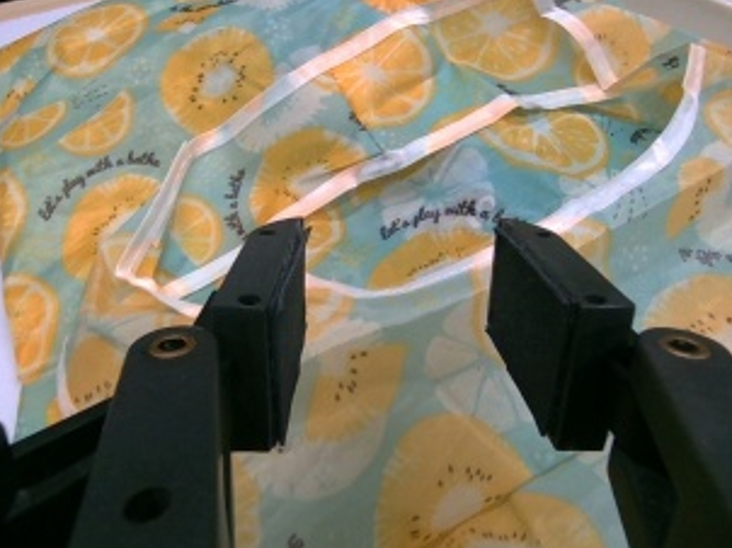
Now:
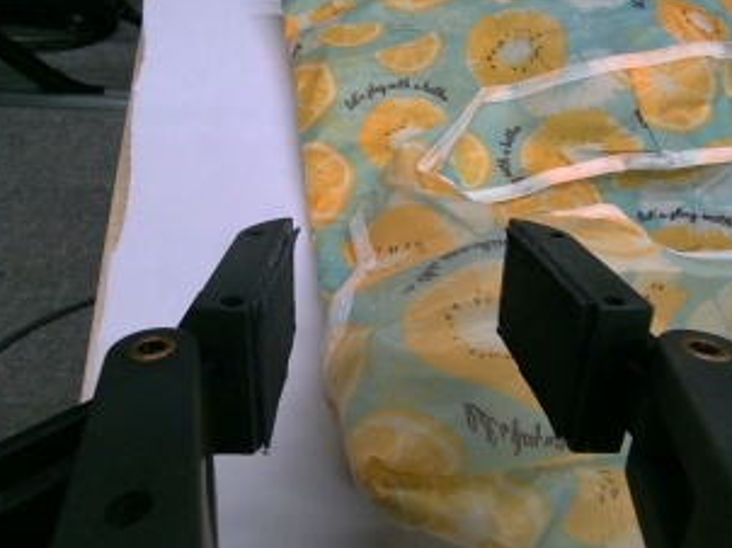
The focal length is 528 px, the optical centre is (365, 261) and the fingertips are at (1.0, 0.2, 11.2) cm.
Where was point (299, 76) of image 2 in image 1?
out of view
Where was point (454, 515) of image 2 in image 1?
out of view
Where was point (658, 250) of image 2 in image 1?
[346, 312]
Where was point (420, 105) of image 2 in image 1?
[129, 182]
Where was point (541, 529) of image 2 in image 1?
out of view
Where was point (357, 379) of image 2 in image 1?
out of view
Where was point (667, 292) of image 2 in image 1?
[377, 354]
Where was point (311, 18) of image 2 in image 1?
out of view
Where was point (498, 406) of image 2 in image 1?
out of view
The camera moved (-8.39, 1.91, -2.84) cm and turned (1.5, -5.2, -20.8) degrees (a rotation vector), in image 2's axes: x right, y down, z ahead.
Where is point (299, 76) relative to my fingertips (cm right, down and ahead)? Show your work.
Same point in image 1: out of view, so can't triangulate
Depth by eye: about 26.1 cm
Right of the camera = (x - centre x) * depth / focal length = (299 - 365) * 26.1 / 528 = -3.3 cm
Down from the camera = (y - centre y) * depth / focal length = (76 - 261) * 26.1 / 528 = -9.1 cm
Offset = (right, down, depth) - fingertips = (-3.3, -9.1, 26.1) - (1.0, 0.2, 11.2) = (-4.3, -9.3, 14.9) cm
Between the fingers? no
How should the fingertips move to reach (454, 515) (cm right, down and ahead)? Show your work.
Same point in image 1: out of view, so can't triangulate
Depth by eye: about 12.7 cm
Right of the camera = (x - centre x) * depth / focal length = (454 - 365) * 12.7 / 528 = 2.1 cm
Down from the camera = (y - centre y) * depth / focal length = (515 - 261) * 12.7 / 528 = 6.1 cm
Offset = (right, down, depth) - fingertips = (2.1, 6.1, 12.7) - (1.0, 0.2, 11.2) = (1.1, 5.9, 1.5) cm
Between the fingers? no
